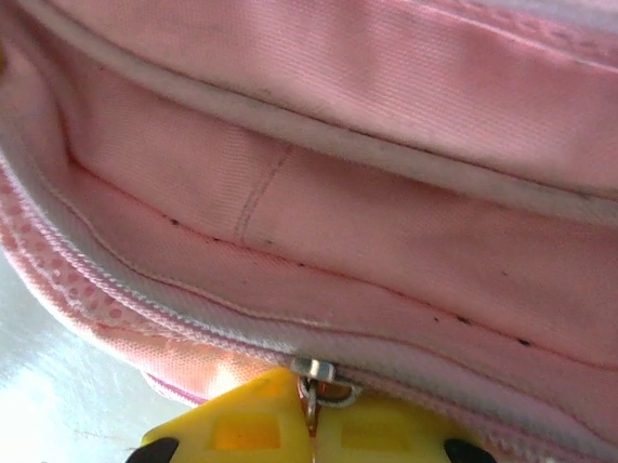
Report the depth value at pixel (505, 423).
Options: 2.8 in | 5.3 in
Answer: 2.8 in
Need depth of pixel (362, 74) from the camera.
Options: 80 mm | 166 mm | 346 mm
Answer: 80 mm
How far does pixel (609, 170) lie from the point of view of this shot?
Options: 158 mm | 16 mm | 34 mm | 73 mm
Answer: 73 mm
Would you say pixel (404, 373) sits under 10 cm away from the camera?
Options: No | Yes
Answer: Yes
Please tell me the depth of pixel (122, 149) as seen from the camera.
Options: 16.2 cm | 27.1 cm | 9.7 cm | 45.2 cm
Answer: 9.7 cm
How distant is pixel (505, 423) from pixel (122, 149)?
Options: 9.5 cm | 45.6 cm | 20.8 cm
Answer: 9.5 cm
